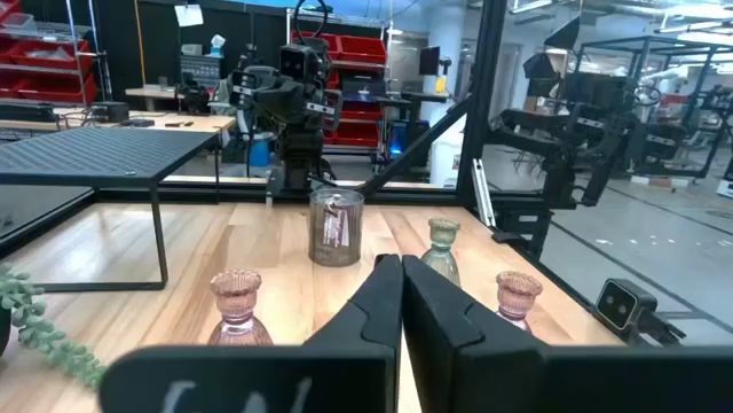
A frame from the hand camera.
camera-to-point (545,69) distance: 9.9 feet
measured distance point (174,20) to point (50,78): 4.1 feet
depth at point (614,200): 13.4 feet
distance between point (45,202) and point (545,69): 11.0 feet
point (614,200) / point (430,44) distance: 8.8 feet
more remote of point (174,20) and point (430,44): point (430,44)
